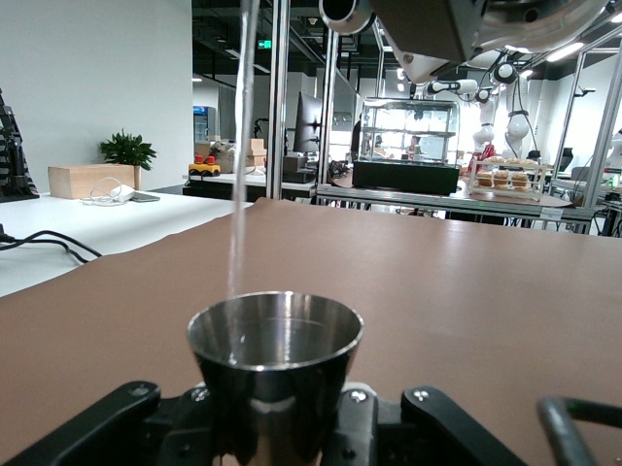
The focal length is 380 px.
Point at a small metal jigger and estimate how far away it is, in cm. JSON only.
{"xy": [275, 351], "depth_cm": 17.3}
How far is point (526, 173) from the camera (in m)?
1.856
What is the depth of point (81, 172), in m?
1.143
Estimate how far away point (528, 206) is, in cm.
159.8
